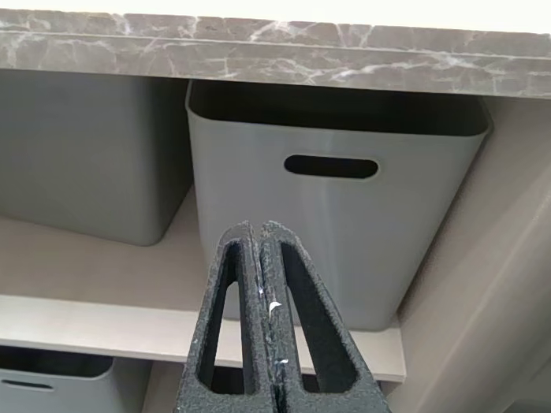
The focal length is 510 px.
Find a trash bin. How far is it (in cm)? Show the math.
Location: (337, 161)
Endpoints: (197, 200), (444, 214)
Apparent span = √((444 − 197)² + (214 − 200)²) = 247 px
Actual span ≈ 23.4 cm
Distance from the camera = focal length × actual span / apparent span = 510 × 23.4 / 247 = 48.3 cm
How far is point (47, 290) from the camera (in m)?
0.69
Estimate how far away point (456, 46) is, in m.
0.27
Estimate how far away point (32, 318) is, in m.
0.66
